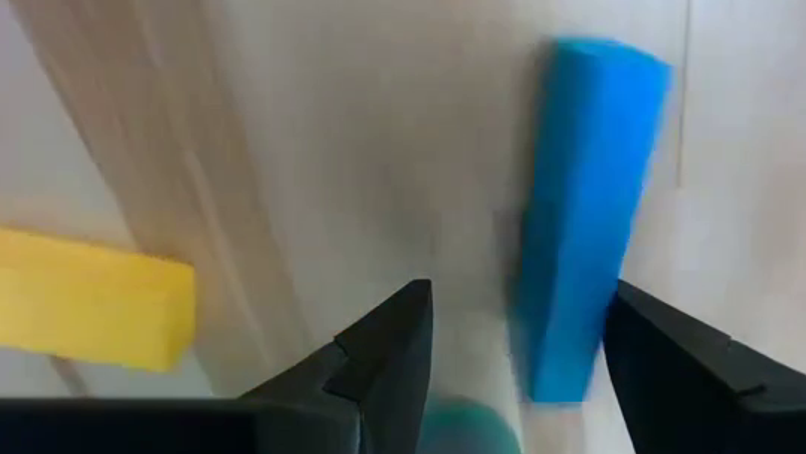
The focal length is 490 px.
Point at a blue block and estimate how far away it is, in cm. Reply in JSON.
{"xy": [606, 81], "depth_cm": 8.4}
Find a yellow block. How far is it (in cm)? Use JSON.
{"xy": [85, 303], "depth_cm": 11.3}
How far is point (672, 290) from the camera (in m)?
0.12
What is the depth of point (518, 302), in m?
0.12
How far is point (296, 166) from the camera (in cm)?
11.1
